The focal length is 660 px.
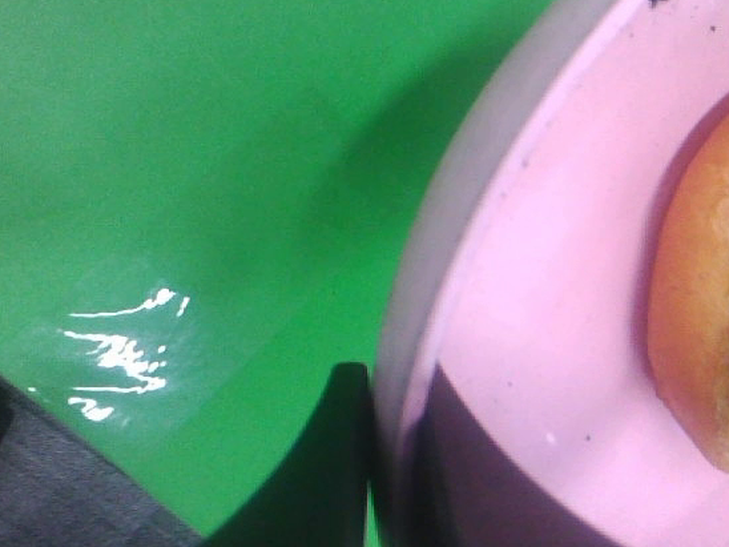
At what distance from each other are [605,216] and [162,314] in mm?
140

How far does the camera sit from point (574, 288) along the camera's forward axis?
133 millimetres

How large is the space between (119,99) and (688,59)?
14.7 centimetres

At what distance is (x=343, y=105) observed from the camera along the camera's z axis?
0.719 ft

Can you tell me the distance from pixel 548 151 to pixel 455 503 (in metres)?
0.06

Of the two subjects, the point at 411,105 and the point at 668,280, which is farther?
the point at 411,105

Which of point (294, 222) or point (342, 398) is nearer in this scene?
point (342, 398)

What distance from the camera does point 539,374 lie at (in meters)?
0.14

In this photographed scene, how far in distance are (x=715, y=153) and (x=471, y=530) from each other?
0.327 feet

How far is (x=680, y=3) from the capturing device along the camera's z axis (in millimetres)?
112

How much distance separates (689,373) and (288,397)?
0.14m

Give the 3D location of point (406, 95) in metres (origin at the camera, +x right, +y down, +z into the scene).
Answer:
(0.015, -0.062, 0.229)

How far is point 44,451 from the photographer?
0.89 m

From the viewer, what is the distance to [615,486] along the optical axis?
5.98 inches

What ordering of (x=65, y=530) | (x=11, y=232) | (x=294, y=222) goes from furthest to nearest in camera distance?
(x=65, y=530)
(x=294, y=222)
(x=11, y=232)

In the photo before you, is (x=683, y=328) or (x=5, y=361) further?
(x=5, y=361)

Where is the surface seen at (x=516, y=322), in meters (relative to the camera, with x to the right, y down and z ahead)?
(0.029, 0.009, 0.128)

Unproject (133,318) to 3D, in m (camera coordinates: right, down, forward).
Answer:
(-0.071, 0.014, 0.209)

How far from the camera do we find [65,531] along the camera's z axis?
0.93 m

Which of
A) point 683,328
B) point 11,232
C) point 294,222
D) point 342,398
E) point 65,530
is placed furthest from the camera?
point 65,530

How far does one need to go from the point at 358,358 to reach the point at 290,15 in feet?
0.40

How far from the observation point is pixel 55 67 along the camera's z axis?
18.1 centimetres

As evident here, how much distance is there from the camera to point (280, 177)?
21.6 cm
